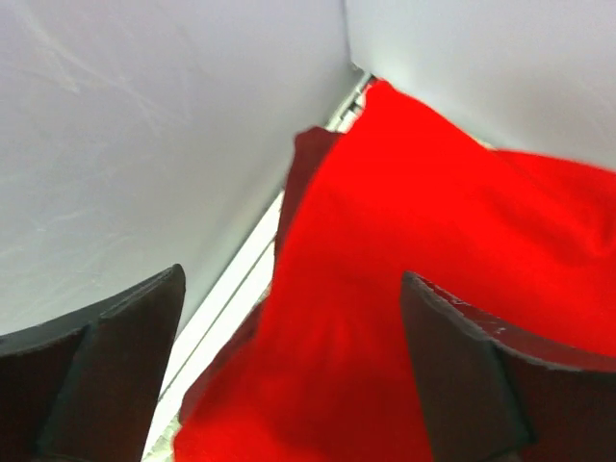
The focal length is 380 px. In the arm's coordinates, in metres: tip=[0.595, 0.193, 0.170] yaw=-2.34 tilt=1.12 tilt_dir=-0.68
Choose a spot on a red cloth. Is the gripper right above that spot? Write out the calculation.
Red cloth: at (407, 196)
Spot straight below the gripper: (315, 290)
Offset right in the image ≈ 0.050 m
Offset up in the image ≈ 0.050 m
Image right, in the arm's axes = (cos(yaw), sin(yaw)) = (cos(-2.34), sin(-2.34)) = (-0.696, -0.718)
Image up, in the arm's axes = (-sin(yaw), cos(yaw)) = (0.718, -0.696)
Move = offset right × image right + offset up × image up = 0.050 × (-0.696, -0.718) + 0.050 × (0.718, -0.696) = (0.001, -0.071) m
New position = tip + move = (0.595, 0.193) + (0.001, -0.071) = (0.596, 0.122) m
Distance to move = √(0.001² + (-0.071)²) = 0.071 m
Lined up (within 0.02 m)? 0.071 ≥ 0.02, so no
